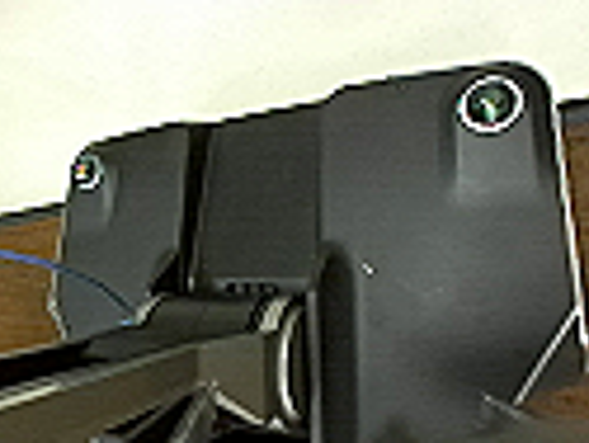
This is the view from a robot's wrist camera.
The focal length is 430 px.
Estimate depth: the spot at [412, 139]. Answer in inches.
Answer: 17.6
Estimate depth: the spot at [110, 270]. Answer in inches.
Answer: 22.8
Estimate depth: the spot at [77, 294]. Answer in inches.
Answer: 23.6
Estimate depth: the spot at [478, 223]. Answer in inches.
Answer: 16.2
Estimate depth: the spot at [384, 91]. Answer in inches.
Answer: 18.3
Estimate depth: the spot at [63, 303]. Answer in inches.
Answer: 24.0
